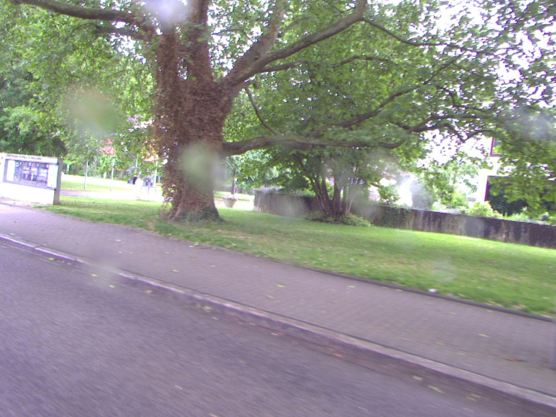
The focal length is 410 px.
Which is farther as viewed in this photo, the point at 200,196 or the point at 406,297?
the point at 200,196

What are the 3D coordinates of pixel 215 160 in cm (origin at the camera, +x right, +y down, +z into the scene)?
(-199, -146, 1335)

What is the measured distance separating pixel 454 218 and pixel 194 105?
17.5 meters

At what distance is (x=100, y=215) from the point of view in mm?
13829

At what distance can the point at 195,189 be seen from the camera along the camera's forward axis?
13.2 metres

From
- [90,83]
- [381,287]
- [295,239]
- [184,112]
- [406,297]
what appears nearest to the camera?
[406,297]

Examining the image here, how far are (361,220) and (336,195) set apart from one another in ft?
7.60

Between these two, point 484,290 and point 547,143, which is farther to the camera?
point 547,143

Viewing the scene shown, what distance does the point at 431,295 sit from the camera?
22.9ft

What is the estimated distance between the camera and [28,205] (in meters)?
15.7

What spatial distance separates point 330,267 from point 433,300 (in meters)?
2.26

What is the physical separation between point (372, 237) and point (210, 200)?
279 inches

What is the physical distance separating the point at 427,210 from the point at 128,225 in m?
18.8

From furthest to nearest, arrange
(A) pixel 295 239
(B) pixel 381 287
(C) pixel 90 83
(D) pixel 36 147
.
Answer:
(D) pixel 36 147, (C) pixel 90 83, (A) pixel 295 239, (B) pixel 381 287

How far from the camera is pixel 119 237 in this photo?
10460mm

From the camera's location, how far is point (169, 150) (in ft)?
40.7

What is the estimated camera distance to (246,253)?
9.42 m

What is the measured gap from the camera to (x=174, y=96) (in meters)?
11.4

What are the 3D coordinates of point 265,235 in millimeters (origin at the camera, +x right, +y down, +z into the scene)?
(-380, 823, 13058)

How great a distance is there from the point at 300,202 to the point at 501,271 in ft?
63.1

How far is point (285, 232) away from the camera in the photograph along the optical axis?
1461 centimetres

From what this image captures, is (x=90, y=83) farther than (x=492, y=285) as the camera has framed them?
Yes

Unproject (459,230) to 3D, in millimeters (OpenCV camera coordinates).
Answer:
(10822, 1250, 23896)
